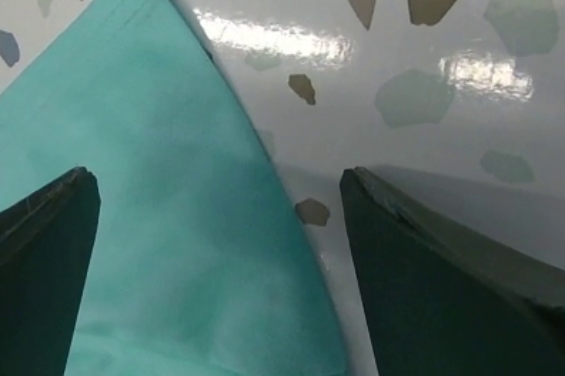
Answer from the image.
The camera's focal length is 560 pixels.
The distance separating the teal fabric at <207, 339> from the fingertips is 0.066 m.
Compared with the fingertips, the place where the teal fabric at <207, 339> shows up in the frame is lower.
